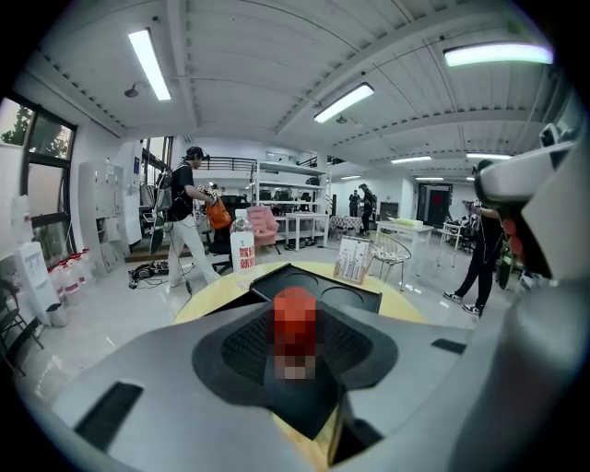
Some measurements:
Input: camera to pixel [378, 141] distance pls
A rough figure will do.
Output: about 3.2 meters
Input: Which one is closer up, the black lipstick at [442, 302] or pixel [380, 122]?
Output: can't see any black lipstick
